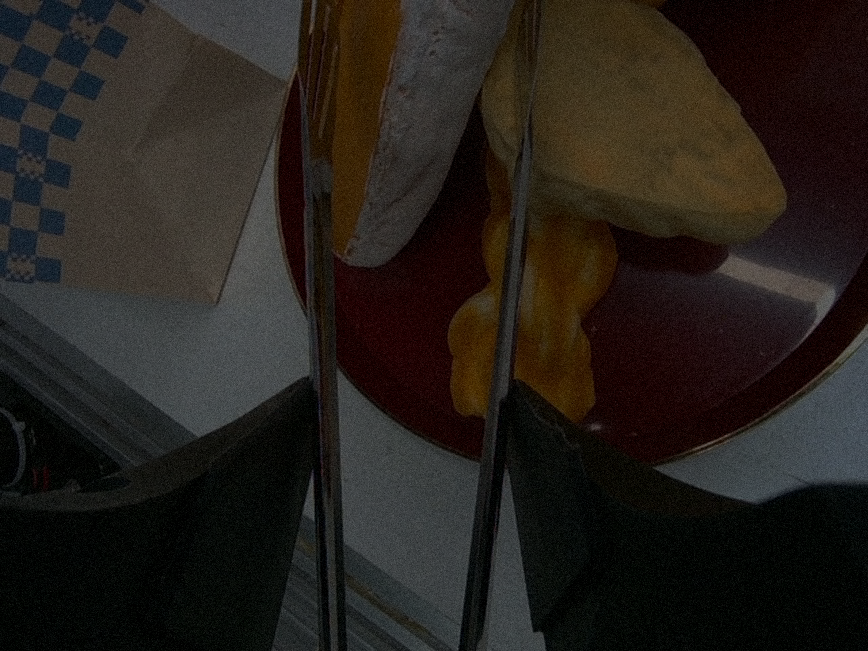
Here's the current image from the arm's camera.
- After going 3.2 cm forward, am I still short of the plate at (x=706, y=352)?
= yes
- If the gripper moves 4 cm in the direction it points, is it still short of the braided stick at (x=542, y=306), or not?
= yes
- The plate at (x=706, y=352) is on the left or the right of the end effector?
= right
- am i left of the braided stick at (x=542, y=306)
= yes
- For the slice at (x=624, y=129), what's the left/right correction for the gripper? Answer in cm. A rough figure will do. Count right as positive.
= +7
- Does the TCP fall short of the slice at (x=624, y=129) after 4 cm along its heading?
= yes
